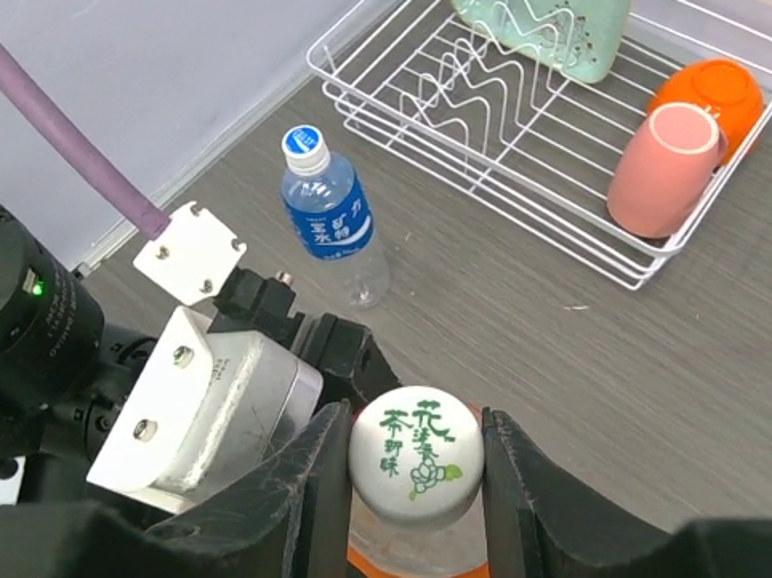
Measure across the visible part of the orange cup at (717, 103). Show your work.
Physical size ≈ 9.2 cm
Edge pixels: (676, 74), (751, 128)
Apparent size = √((751 − 676)² + (128 − 74)²) = 92 px
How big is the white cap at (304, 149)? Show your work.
Physical size ≈ 3.5 cm
Edge pixels: (297, 126), (313, 175)
Apparent size = √((313 − 297)² + (175 − 126)²) = 52 px
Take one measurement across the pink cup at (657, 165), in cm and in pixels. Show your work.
Physical size ≈ 7.4 cm
Edge pixels: (626, 148), (701, 190)
Apparent size = √((701 − 626)² + (190 − 148)²) = 86 px
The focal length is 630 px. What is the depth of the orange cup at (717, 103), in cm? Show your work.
Depth = focal length × physical size / apparent size = 630 × 9.2 / 92 = 63.0 cm
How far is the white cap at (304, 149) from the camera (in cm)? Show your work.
Depth = focal length × physical size / apparent size = 630 × 3.5 / 52 = 42.4 cm
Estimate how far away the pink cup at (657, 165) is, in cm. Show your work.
Depth = focal length × physical size / apparent size = 630 × 7.4 / 86 = 54.2 cm
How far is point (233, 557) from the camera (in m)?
0.057
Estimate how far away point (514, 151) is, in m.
0.667
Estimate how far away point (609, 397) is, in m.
0.565
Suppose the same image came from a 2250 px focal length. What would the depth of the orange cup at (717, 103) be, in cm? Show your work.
Depth = focal length × physical size / apparent size = 2250 × 9.2 / 92 = 225.0 cm
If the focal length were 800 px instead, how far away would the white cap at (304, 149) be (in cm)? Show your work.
Depth = focal length × physical size / apparent size = 800 × 3.5 / 52 = 53.8 cm
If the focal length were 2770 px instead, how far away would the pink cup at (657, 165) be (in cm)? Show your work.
Depth = focal length × physical size / apparent size = 2770 × 7.4 / 86 = 238.3 cm
